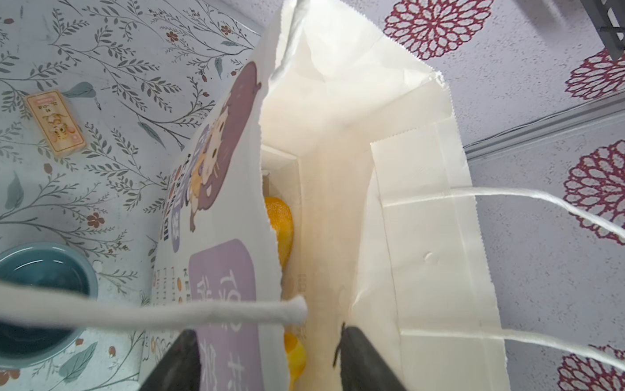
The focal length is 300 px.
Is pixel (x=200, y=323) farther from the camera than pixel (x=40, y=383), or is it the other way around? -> Pixel (x=40, y=383)
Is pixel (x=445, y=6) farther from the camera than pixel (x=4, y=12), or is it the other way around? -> Pixel (x=445, y=6)
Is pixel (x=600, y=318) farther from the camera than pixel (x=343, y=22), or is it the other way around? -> Pixel (x=600, y=318)
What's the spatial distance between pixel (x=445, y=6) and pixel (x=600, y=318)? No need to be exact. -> 657mm
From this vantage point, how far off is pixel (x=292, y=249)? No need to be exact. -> 280mm
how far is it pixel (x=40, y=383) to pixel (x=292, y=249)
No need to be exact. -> 234mm
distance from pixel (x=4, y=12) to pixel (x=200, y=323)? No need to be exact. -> 388mm
